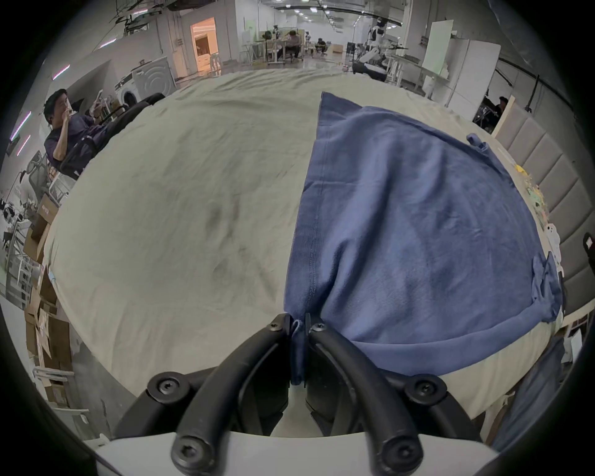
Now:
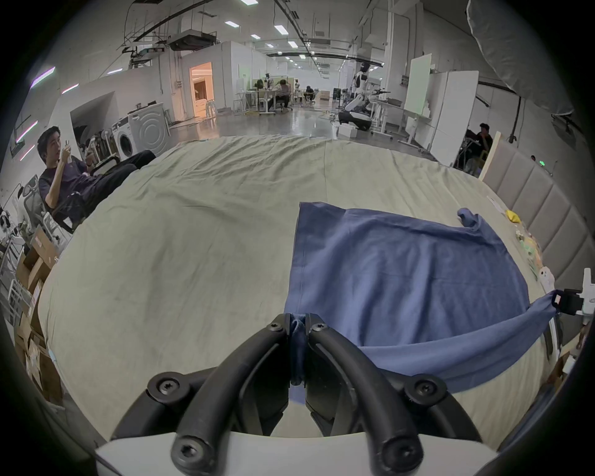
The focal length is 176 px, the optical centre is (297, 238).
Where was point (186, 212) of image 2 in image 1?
[213, 108]
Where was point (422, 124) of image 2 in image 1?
[440, 84]
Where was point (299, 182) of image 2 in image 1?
[319, 90]
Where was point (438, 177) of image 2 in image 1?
[450, 116]
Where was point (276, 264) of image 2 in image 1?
[305, 124]
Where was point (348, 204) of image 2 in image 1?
[365, 105]
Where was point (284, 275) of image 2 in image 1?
[313, 130]
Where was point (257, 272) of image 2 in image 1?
[287, 128]
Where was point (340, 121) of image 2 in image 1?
[354, 71]
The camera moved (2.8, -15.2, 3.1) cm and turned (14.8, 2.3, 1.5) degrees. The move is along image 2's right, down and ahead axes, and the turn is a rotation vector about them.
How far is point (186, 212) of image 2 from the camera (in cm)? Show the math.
In image 1: (213, 108)
Lens distortion: too large to triangulate
Depth by eye ~ 33.2 cm
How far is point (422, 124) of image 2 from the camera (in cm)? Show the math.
In image 1: (440, 84)
Lens distortion: too large to triangulate
Depth by eye ~ 255.1 cm
